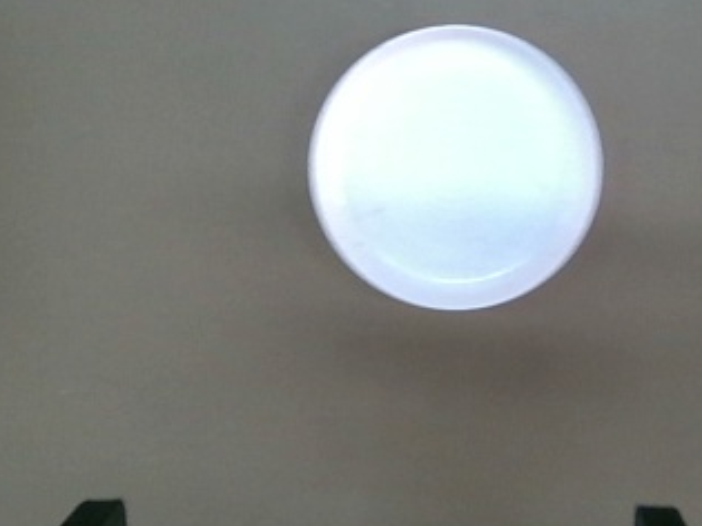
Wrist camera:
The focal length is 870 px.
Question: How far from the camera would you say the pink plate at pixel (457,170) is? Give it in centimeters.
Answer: 55.7 centimeters.

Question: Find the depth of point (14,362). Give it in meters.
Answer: 0.646 meters.

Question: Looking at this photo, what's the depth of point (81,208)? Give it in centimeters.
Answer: 61.0 centimeters.

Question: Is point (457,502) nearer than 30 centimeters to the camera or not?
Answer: No.

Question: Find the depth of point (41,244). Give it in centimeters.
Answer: 62.1 centimeters.

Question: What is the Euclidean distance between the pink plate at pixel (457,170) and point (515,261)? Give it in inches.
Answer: 2.8 inches.

